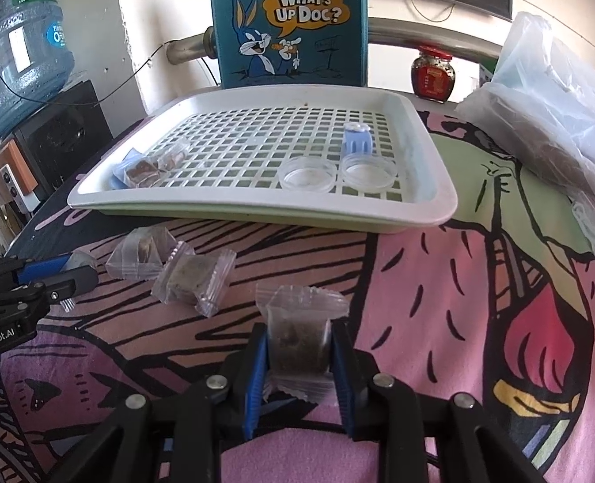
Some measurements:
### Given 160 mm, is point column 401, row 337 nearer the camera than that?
Yes

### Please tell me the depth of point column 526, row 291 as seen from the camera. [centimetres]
12.8 cm from the camera.

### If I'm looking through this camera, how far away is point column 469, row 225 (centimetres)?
Close to 17.1 cm.

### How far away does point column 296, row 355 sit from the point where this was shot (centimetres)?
Estimated at 10.4 cm.

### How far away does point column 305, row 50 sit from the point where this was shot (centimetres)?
The depth is 37.1 cm.

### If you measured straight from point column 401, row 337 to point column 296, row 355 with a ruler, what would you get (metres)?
I get 0.055 m.

